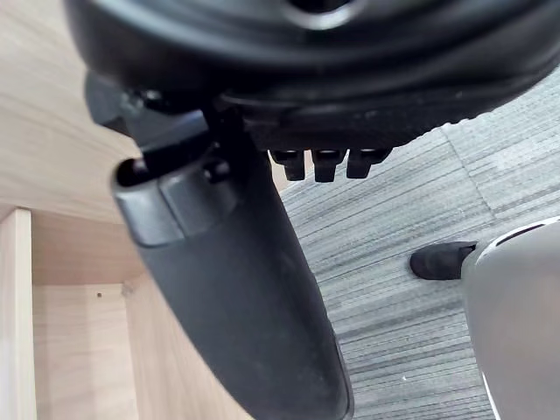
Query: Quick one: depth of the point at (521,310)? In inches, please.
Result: 6.4in.
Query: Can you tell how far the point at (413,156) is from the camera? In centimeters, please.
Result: 59.5cm.
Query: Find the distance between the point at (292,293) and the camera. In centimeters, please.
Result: 6.7cm.
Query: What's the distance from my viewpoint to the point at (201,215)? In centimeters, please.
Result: 5.2cm.
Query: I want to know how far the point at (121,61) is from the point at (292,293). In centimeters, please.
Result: 5.9cm.
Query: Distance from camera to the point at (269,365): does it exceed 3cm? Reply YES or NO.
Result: YES.
